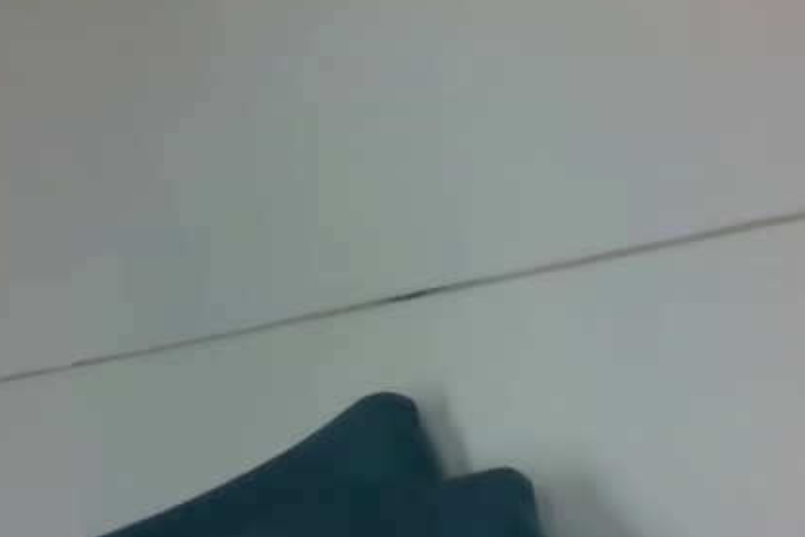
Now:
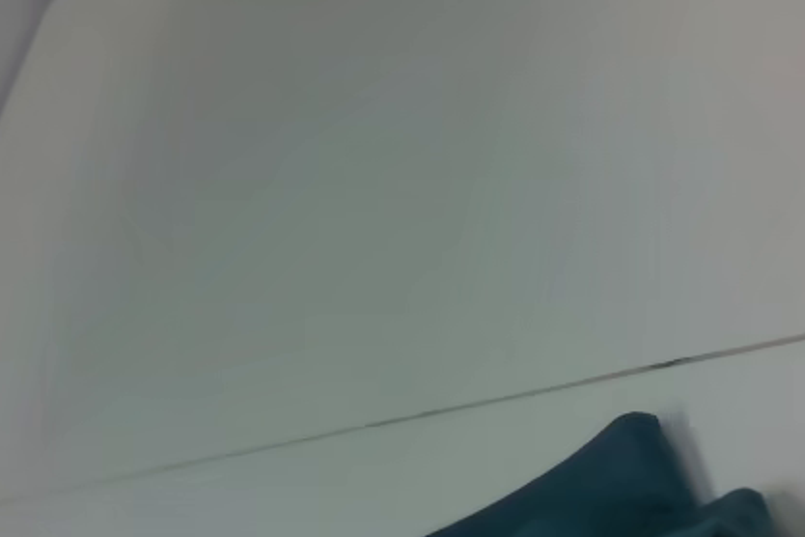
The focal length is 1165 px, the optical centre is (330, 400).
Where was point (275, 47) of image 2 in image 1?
out of view
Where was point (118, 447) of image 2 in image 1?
out of view
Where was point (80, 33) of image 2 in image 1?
out of view
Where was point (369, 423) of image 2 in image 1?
[3, 392]
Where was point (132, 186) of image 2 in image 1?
out of view
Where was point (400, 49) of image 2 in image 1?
out of view
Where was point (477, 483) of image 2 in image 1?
[156, 476]
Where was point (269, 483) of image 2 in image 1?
out of view
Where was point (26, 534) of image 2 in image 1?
out of view
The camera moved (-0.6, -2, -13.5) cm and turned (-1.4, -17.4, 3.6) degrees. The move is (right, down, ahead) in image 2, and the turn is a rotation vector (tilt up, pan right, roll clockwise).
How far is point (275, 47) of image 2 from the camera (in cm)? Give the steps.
Match in image 1: out of view, so can't triangulate
Depth ~ 78.3 cm
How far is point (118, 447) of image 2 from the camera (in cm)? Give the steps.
Match in image 1: out of view, so can't triangulate
Depth ~ 66.0 cm
